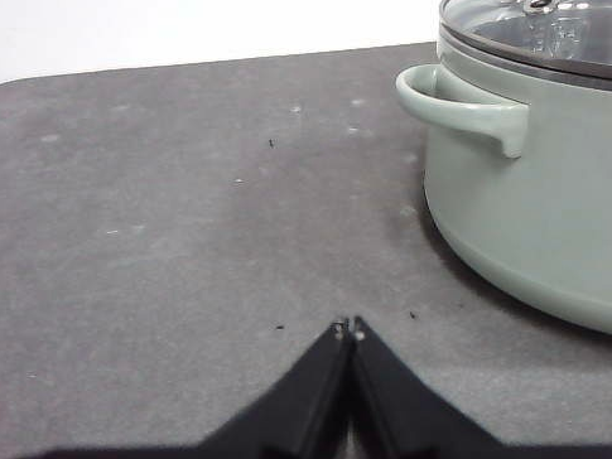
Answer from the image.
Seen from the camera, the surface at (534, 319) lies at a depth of 30 centimetres.
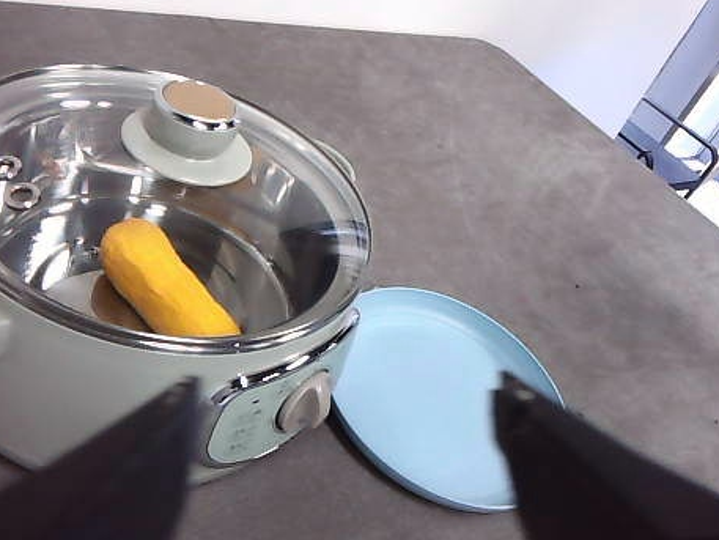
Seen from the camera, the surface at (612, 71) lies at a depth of 159 centimetres.
